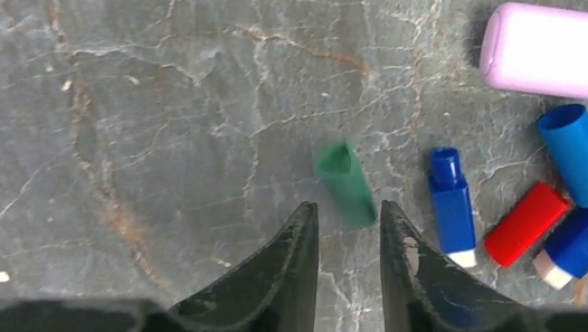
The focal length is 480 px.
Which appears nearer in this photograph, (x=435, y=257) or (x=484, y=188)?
(x=435, y=257)

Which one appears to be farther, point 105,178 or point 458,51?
point 105,178

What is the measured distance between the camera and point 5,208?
18.4 cm

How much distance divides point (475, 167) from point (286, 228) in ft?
0.238

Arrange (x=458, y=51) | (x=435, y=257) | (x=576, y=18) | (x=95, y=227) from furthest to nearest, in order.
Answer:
(x=95, y=227) > (x=458, y=51) > (x=576, y=18) > (x=435, y=257)

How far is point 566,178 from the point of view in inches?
5.55

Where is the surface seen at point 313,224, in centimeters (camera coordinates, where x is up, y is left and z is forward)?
(-1.6, -0.6, 13.9)

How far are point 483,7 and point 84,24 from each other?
0.391 ft

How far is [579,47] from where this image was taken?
0.388ft

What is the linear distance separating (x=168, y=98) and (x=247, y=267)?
0.081 m

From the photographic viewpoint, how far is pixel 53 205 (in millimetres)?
181

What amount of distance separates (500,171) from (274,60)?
0.269 feet

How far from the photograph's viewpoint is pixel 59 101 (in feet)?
0.538

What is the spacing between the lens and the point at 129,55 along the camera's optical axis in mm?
155

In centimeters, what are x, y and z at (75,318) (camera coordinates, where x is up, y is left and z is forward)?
(-1.1, 1.5, 3.7)

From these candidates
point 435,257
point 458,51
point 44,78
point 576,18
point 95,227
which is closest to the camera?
point 435,257

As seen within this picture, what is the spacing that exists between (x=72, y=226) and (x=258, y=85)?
8.8cm

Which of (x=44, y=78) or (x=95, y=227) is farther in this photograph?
(x=95, y=227)

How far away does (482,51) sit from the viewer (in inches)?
5.07

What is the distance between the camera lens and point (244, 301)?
7.9 centimetres

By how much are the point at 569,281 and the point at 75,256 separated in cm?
18.3

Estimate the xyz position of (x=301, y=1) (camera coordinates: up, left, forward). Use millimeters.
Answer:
(48, -2, 141)

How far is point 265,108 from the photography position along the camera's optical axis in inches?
6.14
